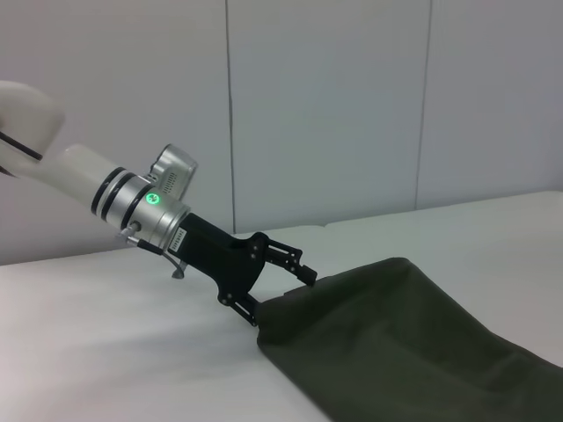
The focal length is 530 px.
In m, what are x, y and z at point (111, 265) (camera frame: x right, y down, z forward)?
(-0.256, 0.078, 0.782)

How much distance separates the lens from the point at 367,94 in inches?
37.92

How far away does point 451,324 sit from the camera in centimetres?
57.1

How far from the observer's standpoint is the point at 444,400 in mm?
452

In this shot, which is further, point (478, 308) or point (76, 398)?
point (478, 308)

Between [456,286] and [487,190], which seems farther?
[487,190]

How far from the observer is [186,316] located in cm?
61.9

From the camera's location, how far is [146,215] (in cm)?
52.3

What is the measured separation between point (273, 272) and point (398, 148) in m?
0.413

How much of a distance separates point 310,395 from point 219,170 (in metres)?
0.508

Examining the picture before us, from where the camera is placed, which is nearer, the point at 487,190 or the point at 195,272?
the point at 195,272

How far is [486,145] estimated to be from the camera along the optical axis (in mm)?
1098

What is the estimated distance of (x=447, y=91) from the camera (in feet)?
3.368

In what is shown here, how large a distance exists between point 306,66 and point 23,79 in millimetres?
433

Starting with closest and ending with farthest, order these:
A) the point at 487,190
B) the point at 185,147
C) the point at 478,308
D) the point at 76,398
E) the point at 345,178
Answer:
1. the point at 76,398
2. the point at 478,308
3. the point at 185,147
4. the point at 345,178
5. the point at 487,190

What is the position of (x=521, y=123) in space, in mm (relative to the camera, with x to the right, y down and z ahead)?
(484, -183, 1110)

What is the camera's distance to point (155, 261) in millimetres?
797

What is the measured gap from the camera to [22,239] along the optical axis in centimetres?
81.6

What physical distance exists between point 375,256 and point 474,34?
1.638ft

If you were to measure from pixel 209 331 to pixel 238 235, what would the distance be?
0.356 m

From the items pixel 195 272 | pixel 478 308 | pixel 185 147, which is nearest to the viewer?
pixel 478 308

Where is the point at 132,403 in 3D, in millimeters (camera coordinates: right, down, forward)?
(-133, 166, 464)

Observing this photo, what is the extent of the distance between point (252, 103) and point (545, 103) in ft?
2.091
